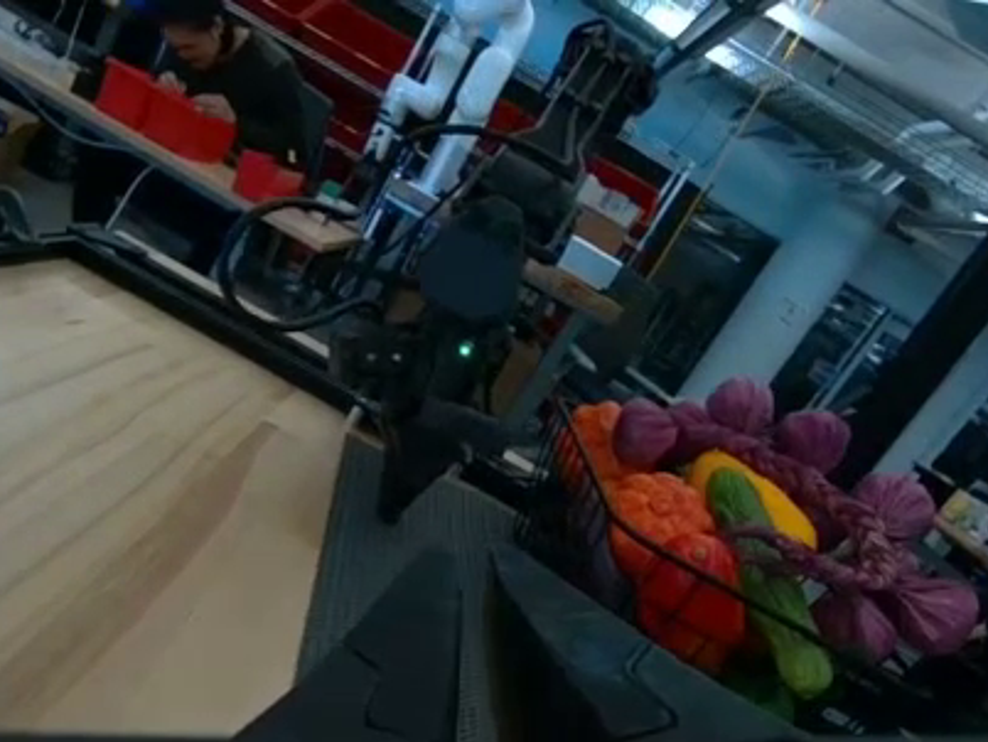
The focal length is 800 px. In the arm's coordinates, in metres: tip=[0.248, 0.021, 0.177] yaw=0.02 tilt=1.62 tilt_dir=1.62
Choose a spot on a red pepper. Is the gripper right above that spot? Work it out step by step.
Red pepper: at (686, 610)
Going straight down, the gripper lands: below the picture
Offset right in the picture ≈ 0.230 m
Offset up in the picture ≈ 0.333 m
Picture right, in the arm's axes = (cos(yaw), sin(yaw)) = (cos(0.02), sin(0.02)) = (1.000, 0.020)
Picture up, in the arm's axes = (-sin(yaw), cos(yaw)) = (-0.020, 1.000)
Move = offset right * picture right + offset up * picture up = 0.230 * (1.000, 0.020) + 0.333 * (-0.020, 1.000) = (0.223, 0.338) m
New position = tip + move = (0.248, 0.021) + (0.223, 0.338) = (0.471, 0.359) m
Distance to move = sqrt(0.223^2 + 0.338^2) = 0.405 m
Lined up (within 0.02 m)? 0.405 >= 0.02, so no
